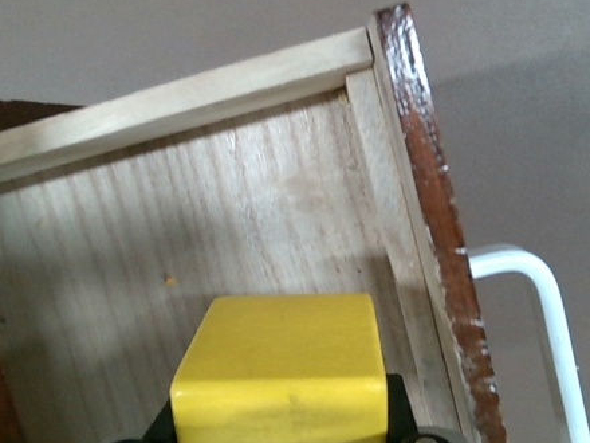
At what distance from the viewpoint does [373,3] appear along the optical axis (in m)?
0.300

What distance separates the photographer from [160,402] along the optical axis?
0.229m

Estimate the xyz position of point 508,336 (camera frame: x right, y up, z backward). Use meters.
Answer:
(0.136, -0.073, -0.322)

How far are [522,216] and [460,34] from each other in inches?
4.53

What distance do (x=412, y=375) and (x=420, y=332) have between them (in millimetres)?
44

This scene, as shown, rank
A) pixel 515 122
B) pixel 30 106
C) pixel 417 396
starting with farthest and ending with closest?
pixel 515 122 → pixel 417 396 → pixel 30 106

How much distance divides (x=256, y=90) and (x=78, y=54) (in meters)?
0.231

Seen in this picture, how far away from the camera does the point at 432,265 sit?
0.144m

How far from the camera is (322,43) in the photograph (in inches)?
5.88

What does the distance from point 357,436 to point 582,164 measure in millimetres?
249

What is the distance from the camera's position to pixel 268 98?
0.177 metres

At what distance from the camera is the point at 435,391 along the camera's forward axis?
17.9 cm

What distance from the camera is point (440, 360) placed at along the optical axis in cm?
17.4

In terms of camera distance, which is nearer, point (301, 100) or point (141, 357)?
point (301, 100)

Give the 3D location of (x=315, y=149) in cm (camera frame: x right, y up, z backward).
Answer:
(0.8, 2.8, -20.3)

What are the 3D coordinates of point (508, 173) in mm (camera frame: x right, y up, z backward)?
(129, 29, -304)

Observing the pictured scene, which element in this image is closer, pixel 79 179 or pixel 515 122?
pixel 79 179

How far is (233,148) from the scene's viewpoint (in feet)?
0.680

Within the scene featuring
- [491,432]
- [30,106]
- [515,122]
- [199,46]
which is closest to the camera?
[491,432]

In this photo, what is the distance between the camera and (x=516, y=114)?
298 mm

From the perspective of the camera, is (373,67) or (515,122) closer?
(373,67)

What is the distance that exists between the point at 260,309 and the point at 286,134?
76mm

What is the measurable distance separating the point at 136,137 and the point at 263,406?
4.42 inches
